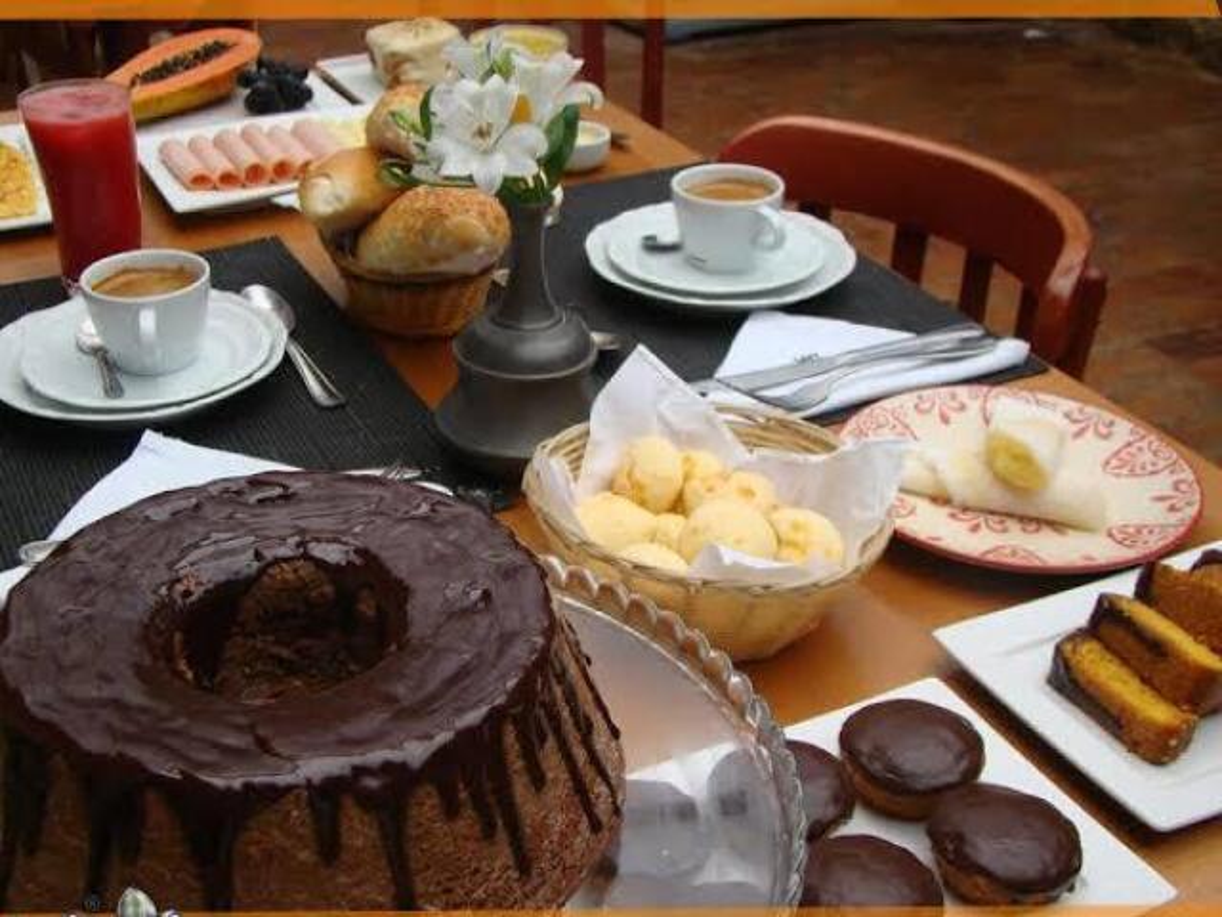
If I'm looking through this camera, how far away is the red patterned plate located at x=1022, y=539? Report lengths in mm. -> 1293mm
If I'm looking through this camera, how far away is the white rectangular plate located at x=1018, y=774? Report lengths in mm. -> 1107mm
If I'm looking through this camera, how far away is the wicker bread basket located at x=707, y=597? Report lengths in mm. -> 1150mm
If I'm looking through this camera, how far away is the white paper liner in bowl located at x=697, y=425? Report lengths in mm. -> 1296mm
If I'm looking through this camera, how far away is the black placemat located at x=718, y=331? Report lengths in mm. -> 1582mm
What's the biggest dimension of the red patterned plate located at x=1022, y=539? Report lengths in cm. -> 21.5cm
